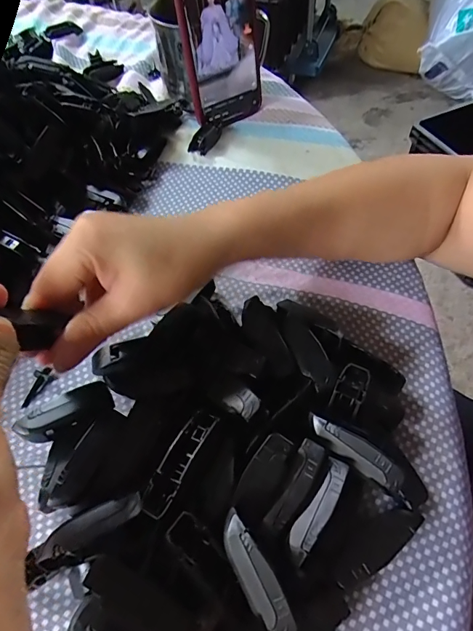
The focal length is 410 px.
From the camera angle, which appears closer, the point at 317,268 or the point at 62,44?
the point at 317,268

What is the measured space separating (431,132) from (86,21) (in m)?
0.996

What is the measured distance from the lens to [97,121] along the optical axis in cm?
37.2

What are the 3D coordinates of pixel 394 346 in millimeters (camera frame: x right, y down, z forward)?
(109, 20, 290)

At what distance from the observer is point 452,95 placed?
1789 mm

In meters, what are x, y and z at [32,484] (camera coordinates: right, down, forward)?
(-0.121, 0.099, 0.250)

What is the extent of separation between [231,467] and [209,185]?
25.8 cm

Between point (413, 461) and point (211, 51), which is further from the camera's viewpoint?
point (211, 51)

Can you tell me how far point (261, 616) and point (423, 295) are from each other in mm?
229

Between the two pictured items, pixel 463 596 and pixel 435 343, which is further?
pixel 435 343

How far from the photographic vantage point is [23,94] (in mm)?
347

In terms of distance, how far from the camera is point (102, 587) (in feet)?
0.640

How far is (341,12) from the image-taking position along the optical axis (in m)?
2.156

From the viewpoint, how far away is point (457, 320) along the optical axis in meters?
1.188

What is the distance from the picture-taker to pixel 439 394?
0.272 m

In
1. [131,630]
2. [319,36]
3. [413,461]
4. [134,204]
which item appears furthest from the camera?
[319,36]

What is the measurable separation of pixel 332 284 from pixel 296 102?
0.251 meters

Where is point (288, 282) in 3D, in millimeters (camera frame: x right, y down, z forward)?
(40, -26, 320)

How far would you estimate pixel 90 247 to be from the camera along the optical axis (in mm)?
205

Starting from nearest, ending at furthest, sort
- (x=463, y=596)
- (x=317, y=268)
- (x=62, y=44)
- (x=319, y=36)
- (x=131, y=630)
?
(x=131, y=630) < (x=463, y=596) < (x=317, y=268) < (x=62, y=44) < (x=319, y=36)

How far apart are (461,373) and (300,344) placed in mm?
1039

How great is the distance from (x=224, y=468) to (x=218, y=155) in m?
0.298

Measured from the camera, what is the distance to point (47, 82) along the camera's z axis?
14.82 inches
